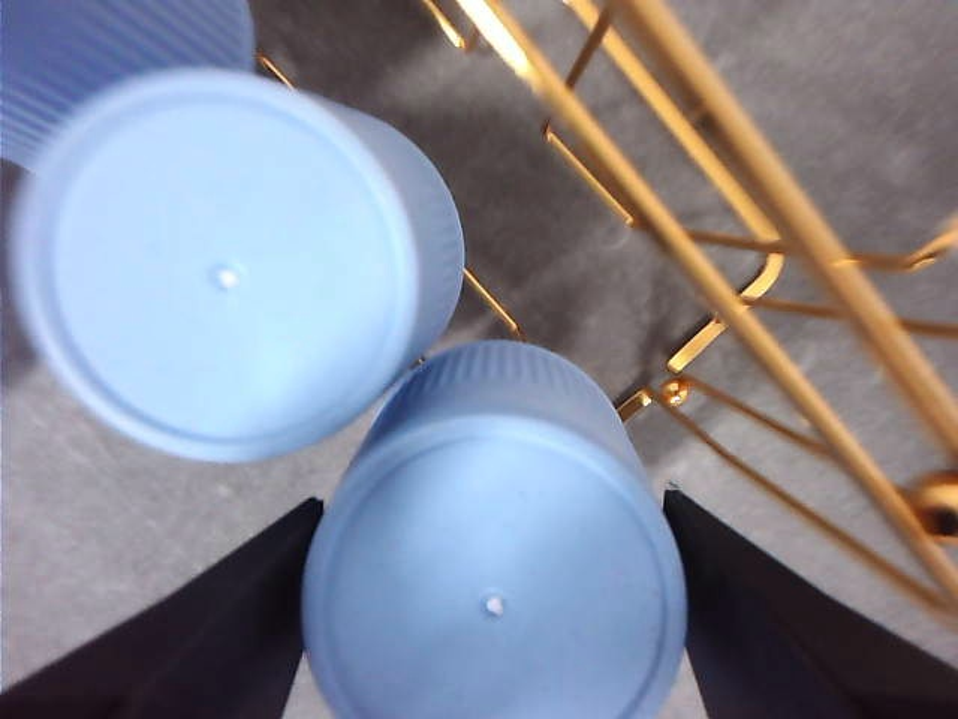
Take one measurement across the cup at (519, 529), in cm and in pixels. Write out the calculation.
Physical size ≈ 5.1 cm
Opposite edges: (318, 529), (669, 529)
Apparent size = 669 - 318 = 351 px
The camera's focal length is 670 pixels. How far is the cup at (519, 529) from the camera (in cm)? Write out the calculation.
Depth = focal length × physical size / apparent size = 670 × 5.1 / 351 = 9.7 cm
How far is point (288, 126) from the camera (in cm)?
9.6
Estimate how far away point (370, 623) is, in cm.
9.7
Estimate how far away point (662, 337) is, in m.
0.256
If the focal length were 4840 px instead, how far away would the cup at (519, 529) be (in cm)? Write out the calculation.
Depth = focal length × physical size / apparent size = 4840 × 5.1 / 351 = 70.3 cm
